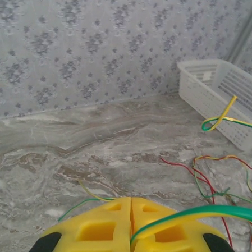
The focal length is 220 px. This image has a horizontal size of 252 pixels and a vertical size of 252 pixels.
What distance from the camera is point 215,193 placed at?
45.7 cm

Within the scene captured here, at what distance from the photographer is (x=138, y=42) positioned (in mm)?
569

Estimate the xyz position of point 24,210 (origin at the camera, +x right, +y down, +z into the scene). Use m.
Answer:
(-0.162, 0.135, 0.352)

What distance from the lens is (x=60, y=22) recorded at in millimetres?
441

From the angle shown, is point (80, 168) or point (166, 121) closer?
point (80, 168)

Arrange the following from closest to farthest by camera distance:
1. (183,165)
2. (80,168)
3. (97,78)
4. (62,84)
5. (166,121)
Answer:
1. (80,168)
2. (183,165)
3. (62,84)
4. (97,78)
5. (166,121)

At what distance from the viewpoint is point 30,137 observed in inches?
18.45

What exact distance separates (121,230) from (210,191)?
0.449 meters

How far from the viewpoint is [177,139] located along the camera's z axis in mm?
568

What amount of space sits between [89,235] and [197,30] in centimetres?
69.5

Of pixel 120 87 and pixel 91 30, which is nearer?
pixel 91 30

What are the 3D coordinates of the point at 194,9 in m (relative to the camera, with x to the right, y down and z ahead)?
(0.185, -0.315, 0.590)

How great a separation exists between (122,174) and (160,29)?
1.270 feet

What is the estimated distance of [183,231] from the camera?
6.5cm

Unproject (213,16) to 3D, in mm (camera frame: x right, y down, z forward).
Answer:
(257, -323, 641)

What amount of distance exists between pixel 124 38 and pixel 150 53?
0.343ft

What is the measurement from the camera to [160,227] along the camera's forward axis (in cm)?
6.8

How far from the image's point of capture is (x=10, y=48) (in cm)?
42.4

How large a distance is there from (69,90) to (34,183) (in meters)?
0.256

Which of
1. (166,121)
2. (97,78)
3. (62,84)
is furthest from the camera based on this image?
(166,121)

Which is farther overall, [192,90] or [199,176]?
[192,90]

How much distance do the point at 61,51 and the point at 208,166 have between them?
42.5 centimetres

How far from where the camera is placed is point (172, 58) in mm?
668
